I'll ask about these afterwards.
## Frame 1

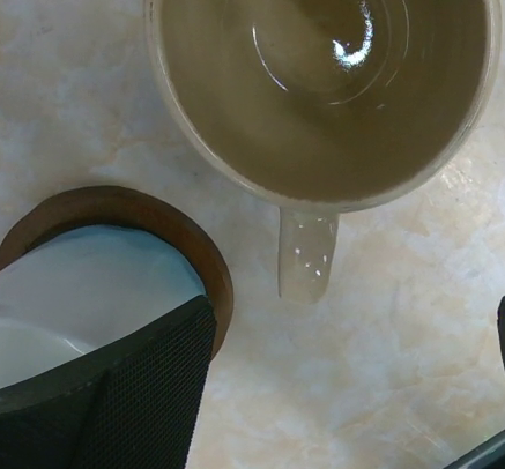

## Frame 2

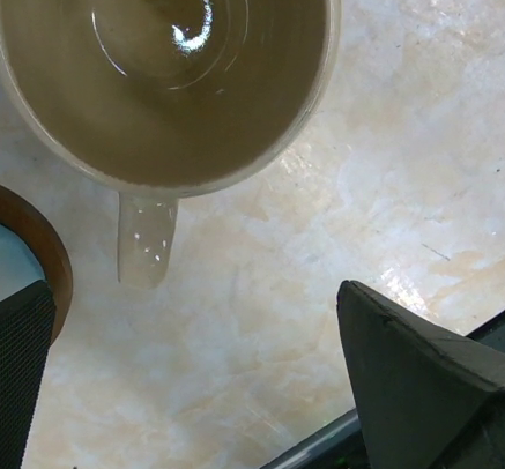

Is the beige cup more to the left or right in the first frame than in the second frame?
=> right
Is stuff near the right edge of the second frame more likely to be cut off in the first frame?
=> yes
